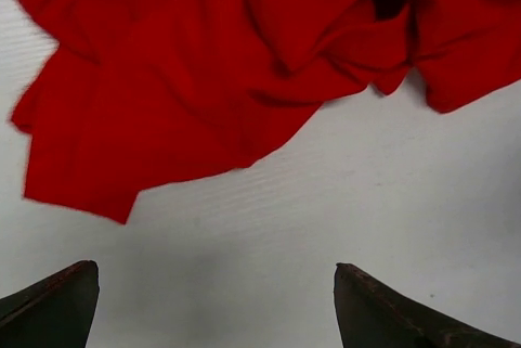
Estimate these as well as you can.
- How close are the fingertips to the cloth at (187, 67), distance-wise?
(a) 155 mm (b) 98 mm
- (b) 98 mm
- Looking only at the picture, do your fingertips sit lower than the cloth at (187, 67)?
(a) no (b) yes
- (b) yes
